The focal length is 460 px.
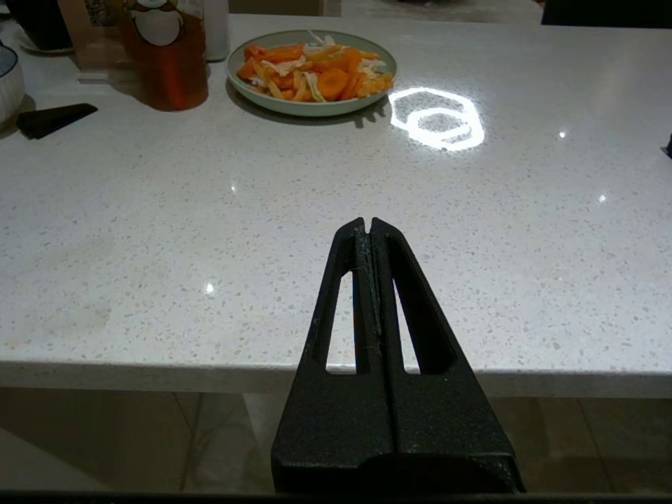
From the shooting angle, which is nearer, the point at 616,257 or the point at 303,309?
the point at 303,309

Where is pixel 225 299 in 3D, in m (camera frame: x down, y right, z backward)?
(0.035, -0.078, -0.320)

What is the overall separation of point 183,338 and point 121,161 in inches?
8.61

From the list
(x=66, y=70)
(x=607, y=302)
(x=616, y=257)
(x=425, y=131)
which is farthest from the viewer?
(x=66, y=70)

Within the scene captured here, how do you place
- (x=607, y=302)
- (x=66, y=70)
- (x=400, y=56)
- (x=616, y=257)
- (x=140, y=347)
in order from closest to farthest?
(x=140, y=347) < (x=607, y=302) < (x=616, y=257) < (x=66, y=70) < (x=400, y=56)

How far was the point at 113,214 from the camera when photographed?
1.236ft

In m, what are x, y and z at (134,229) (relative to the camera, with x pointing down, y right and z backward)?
(-0.018, -0.164, -0.366)

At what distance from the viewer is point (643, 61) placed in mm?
639

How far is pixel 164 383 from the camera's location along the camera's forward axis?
0.294 m

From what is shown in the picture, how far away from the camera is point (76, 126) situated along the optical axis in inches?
18.38

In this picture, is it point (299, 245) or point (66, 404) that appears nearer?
point (299, 245)

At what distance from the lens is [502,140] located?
18.89 inches

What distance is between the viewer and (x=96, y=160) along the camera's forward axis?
0.427m

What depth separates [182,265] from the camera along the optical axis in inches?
13.41

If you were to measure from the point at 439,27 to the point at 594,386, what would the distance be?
59.1 cm

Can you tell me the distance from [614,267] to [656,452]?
1.077 meters

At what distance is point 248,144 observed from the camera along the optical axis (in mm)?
454

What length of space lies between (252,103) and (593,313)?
1.303ft

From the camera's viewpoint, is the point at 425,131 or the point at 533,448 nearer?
the point at 425,131

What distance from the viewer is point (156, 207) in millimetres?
384

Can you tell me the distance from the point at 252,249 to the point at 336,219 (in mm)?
76

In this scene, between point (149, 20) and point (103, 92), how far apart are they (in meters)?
0.144

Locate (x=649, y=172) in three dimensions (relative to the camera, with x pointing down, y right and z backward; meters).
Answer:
(-0.078, 0.310, -0.451)
